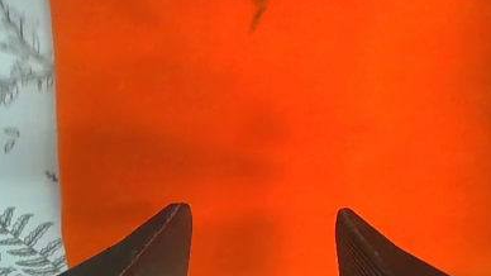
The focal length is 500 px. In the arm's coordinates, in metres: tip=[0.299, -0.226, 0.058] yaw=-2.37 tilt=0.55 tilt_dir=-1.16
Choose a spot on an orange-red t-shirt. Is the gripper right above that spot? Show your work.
Orange-red t-shirt: at (300, 37)
Spot straight below the gripper: (237, 169)
Offset right in the picture ≈ 0.023 m
Offset up in the picture ≈ 0.048 m
Picture right, in the arm's axes = (cos(yaw), sin(yaw)) = (cos(-2.37), sin(-2.37)) = (-0.717, -0.697)
Picture up, in the arm's axes = (-sin(yaw), cos(yaw)) = (0.697, -0.717)
Move = offset right × picture right + offset up × picture up = 0.023 × (-0.717, -0.697) + 0.048 × (0.697, -0.717) = (0.017, -0.050) m
Goal = tip + move = (0.299, -0.226) + (0.017, -0.050) = (0.316, -0.276) m
Distance to move = √(0.017² + (-0.050)²) = 0.053 m
Lined up (within 0.02 m)? 0.053 ≥ 0.02, so no
